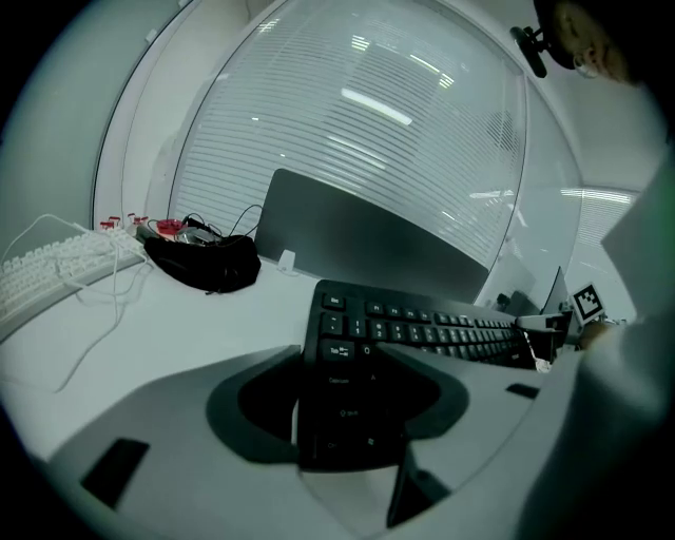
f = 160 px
Q1. Is the spot at (284, 262) at less than 0.7 meters from the camera? (yes/no)
A1. yes

Q2. From this vantage point, how far off is the spot at (283, 268)?
A2. 0.416 meters

Q3. depth from camera for the spot at (355, 219)
A3. 0.400 meters

Q4. Tell me the distance between the camera and the spot at (310, 273).
A4. 0.442 meters

